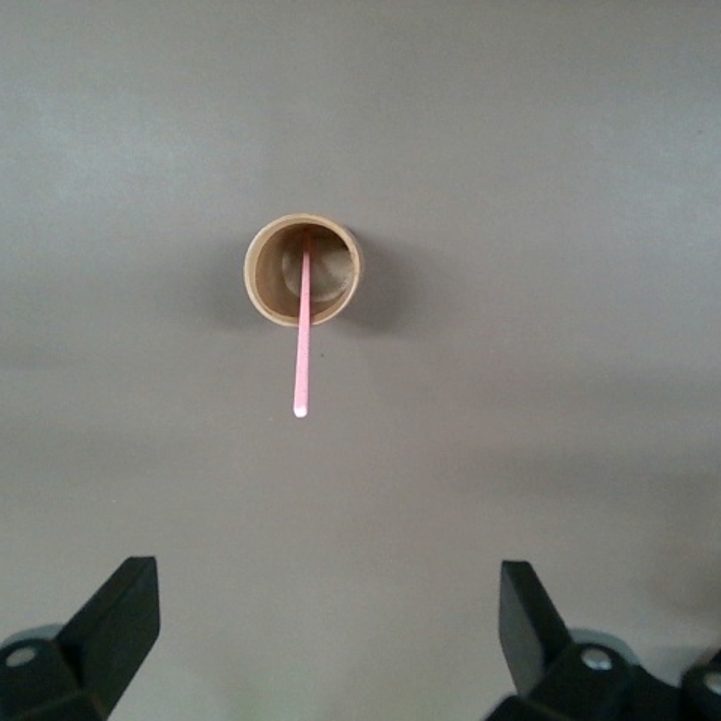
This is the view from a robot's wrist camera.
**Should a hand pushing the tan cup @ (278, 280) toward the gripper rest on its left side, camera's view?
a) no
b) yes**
b)

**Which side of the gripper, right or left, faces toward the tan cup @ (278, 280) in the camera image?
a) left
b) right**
a)

